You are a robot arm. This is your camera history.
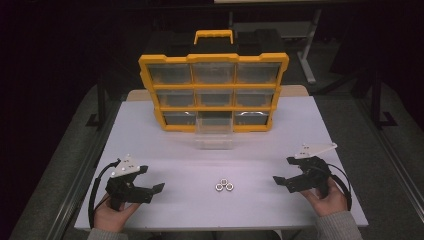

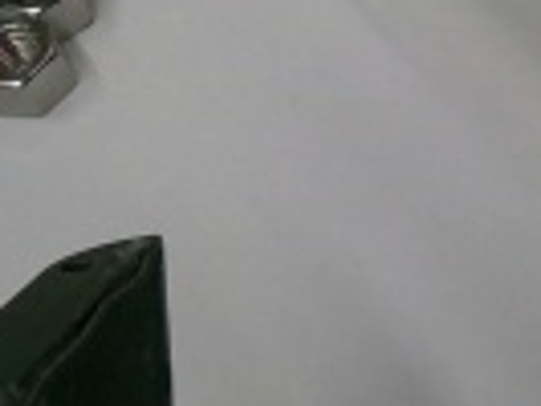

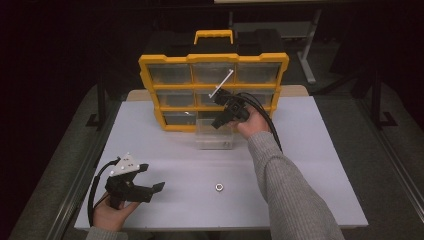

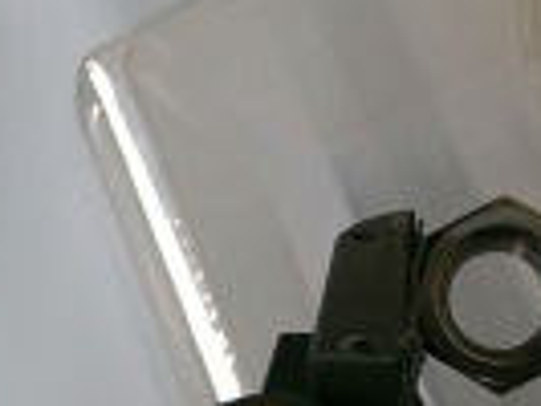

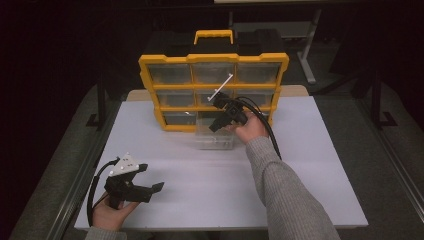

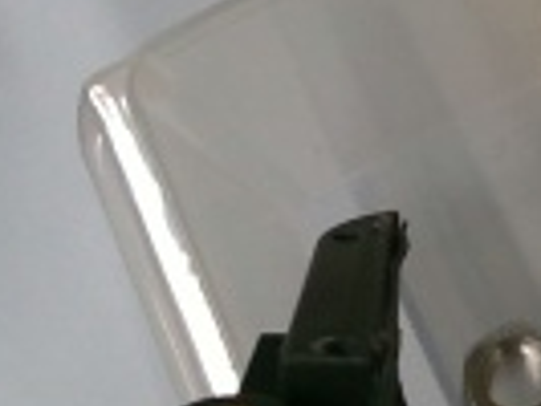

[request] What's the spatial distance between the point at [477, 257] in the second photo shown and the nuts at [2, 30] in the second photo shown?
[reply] 128 mm
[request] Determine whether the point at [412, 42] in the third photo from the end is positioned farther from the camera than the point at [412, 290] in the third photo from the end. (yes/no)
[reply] yes
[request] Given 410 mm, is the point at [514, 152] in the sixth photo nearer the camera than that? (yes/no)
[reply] yes
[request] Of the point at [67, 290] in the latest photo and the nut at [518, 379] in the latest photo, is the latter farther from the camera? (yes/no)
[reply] no
